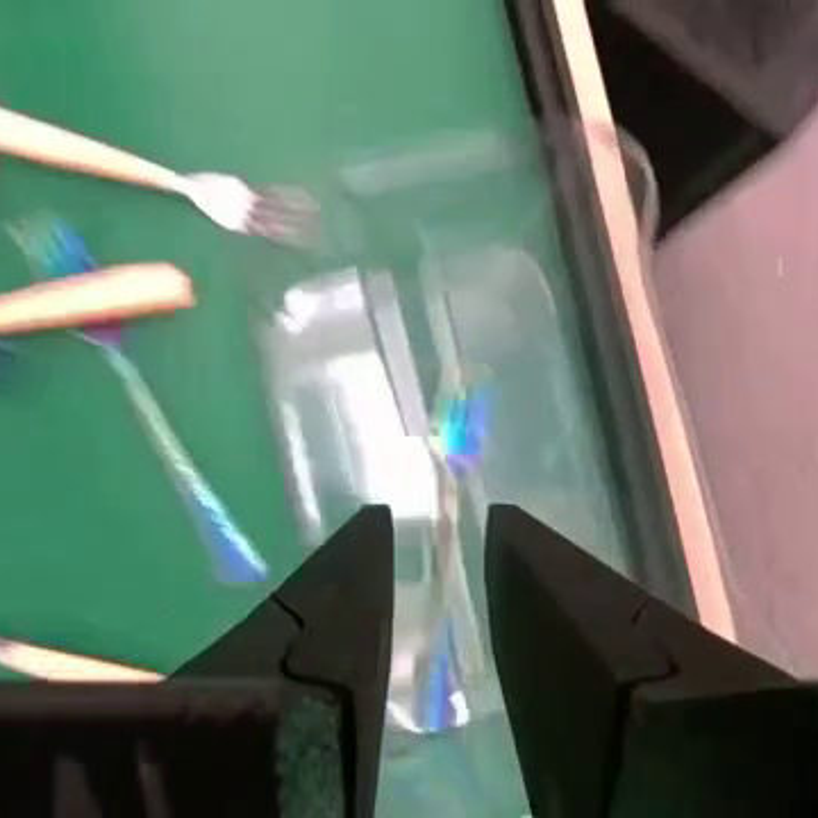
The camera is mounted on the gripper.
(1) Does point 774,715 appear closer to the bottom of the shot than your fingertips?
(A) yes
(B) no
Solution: (A) yes
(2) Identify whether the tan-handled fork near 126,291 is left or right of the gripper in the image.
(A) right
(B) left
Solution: (B) left
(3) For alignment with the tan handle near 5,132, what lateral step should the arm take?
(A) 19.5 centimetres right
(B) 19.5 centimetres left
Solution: (B) 19.5 centimetres left
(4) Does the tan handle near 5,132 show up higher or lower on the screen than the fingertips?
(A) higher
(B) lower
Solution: (A) higher
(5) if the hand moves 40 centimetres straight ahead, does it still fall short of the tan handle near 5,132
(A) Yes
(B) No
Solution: (B) No
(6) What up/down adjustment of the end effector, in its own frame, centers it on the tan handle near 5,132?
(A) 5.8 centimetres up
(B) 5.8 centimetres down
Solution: (A) 5.8 centimetres up
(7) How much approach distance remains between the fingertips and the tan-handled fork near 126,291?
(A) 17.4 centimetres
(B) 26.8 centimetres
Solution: (B) 26.8 centimetres
